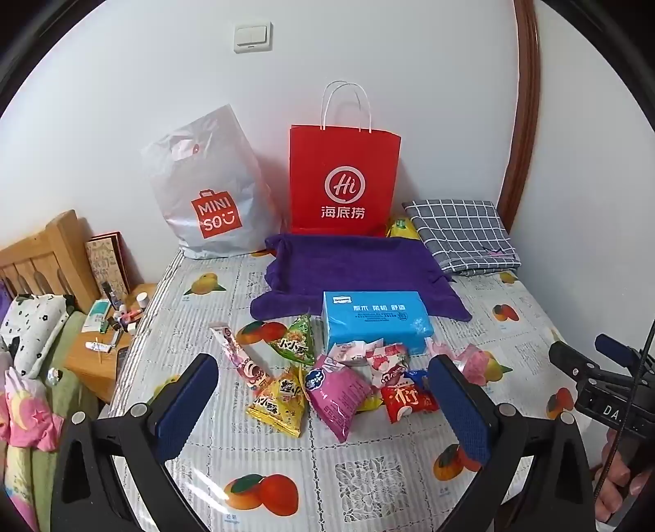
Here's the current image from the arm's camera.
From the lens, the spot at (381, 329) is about 32.6 cm away.
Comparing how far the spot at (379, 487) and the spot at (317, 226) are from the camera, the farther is the spot at (317, 226).
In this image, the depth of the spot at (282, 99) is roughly 46.2 cm.
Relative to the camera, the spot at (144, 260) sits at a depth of 67.0 cm.
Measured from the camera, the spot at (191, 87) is 39.8 cm away.
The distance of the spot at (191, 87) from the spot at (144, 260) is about 54.7 cm.
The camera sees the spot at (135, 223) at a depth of 58.9 cm.
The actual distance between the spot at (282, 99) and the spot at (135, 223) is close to 54.7 cm.
